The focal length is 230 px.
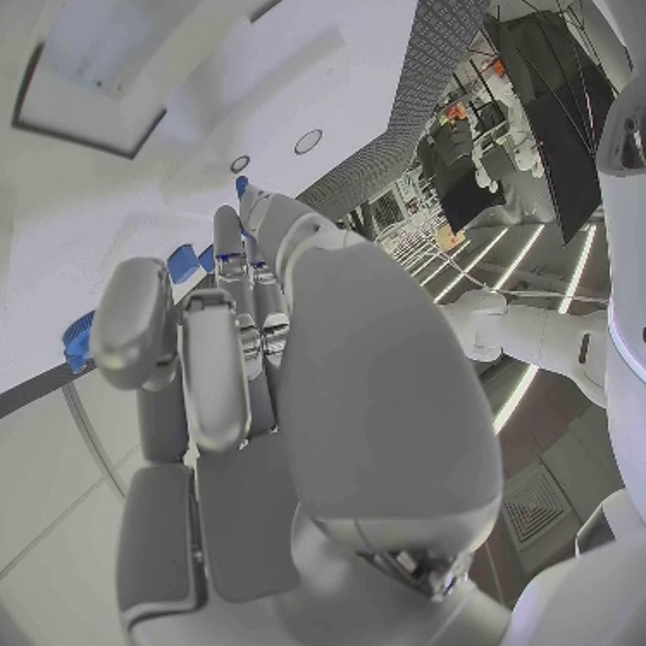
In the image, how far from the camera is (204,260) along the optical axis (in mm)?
193

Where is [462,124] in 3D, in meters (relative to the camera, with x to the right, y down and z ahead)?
(0.960, -1.035, 1.158)

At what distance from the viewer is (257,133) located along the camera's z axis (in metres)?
0.100

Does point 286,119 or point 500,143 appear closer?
point 286,119

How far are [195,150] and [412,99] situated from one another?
0.206 meters

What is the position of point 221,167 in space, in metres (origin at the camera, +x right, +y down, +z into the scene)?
(-0.056, -0.067, 0.107)

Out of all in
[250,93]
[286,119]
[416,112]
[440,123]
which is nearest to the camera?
[250,93]

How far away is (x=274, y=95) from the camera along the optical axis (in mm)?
82

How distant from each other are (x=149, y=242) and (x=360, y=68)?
0.508 ft

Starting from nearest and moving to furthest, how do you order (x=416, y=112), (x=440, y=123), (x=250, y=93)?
(x=250, y=93) < (x=416, y=112) < (x=440, y=123)

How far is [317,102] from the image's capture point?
0.343 feet

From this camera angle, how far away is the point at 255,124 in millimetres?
93

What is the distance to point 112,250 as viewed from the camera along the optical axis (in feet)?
0.325

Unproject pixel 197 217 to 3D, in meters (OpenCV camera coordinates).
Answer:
(-0.086, -0.056, 0.137)

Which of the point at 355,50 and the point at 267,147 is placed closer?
the point at 355,50

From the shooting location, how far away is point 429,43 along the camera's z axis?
104 millimetres

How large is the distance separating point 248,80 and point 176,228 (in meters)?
0.097

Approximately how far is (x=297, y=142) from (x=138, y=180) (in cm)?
9.7

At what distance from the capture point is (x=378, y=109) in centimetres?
15.4

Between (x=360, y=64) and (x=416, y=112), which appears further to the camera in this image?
(x=416, y=112)

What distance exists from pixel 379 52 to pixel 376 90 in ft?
0.123

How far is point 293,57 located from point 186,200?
87 mm

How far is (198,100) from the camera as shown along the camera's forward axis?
0.061m
